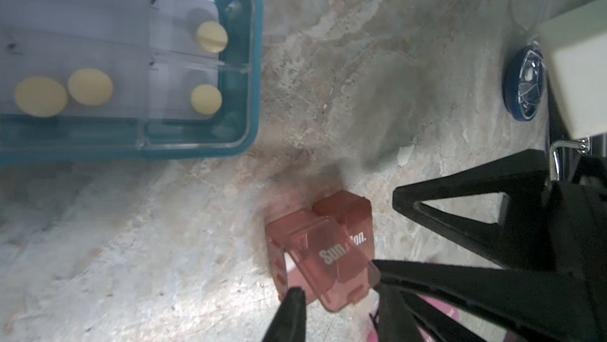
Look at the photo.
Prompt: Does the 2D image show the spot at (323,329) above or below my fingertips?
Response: below

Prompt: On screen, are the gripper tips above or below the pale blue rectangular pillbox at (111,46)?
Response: below

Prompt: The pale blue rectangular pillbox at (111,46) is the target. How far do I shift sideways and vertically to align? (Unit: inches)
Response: 3.1 left and 2.6 up

